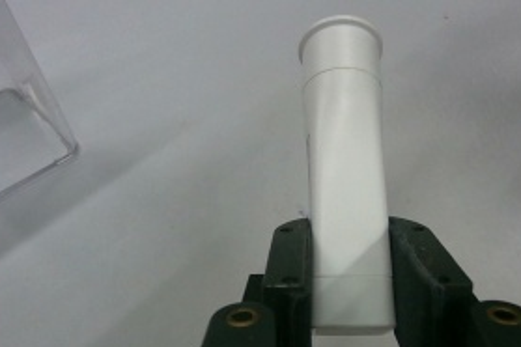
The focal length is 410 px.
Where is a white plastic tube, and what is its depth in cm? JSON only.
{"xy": [340, 41], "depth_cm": 10.0}
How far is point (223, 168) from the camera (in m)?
0.195
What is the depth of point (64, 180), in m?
0.179
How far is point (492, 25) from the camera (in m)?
0.299
